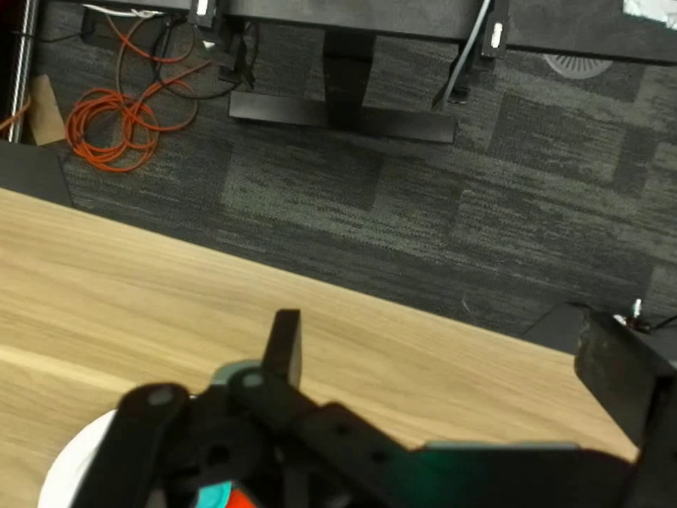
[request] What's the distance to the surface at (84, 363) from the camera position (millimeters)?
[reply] It's roughly 413 millimeters from the lens.
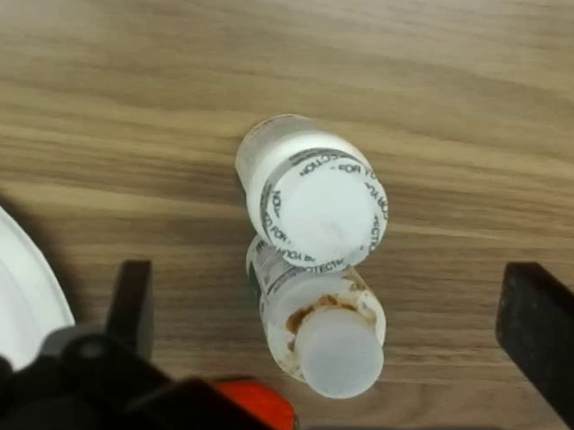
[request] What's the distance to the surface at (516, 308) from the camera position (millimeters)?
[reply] It's roughly 160 millimeters from the lens.
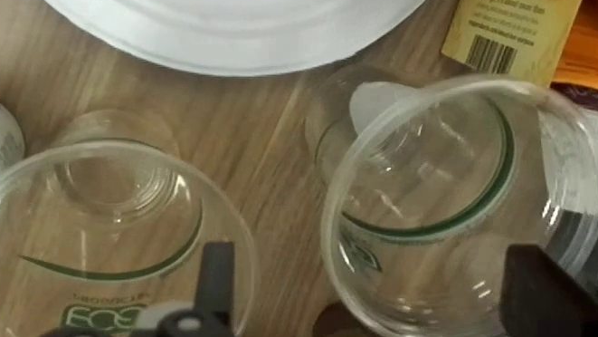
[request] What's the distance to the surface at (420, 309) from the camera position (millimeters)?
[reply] It's roughly 256 millimeters from the lens.
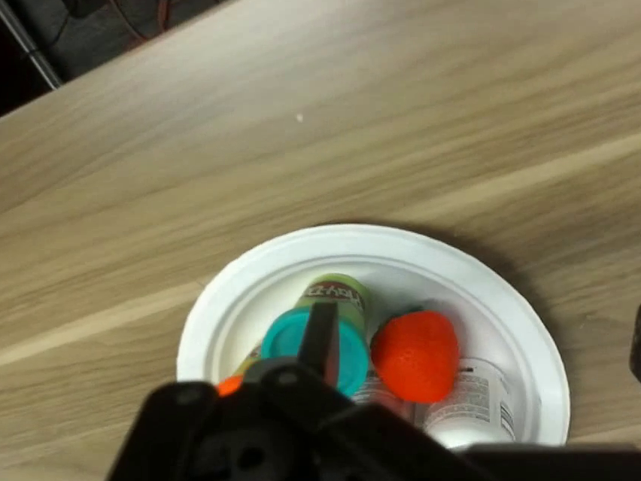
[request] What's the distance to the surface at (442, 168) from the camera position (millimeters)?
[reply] It's roughly 265 millimeters from the lens.
